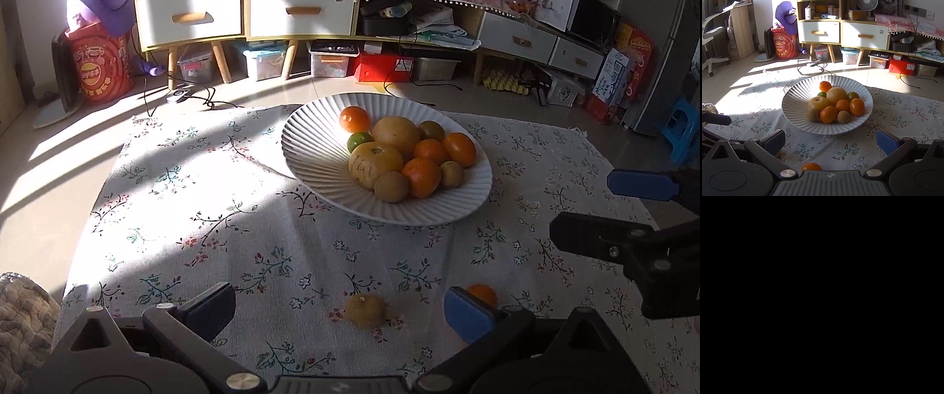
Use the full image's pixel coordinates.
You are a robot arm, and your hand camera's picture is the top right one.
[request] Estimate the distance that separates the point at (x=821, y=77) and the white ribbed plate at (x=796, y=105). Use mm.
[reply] 116 millimetres
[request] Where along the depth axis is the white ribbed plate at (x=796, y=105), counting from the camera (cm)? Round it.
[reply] 34 centimetres
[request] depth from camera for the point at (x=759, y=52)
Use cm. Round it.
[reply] 170 centimetres
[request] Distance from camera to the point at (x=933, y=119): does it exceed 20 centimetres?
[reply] yes
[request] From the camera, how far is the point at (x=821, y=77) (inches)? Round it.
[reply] 16 inches
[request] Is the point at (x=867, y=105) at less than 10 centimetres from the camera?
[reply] no
